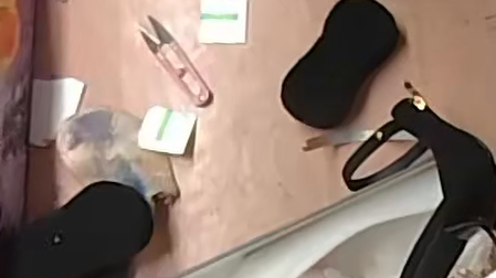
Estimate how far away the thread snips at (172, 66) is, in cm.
66.9
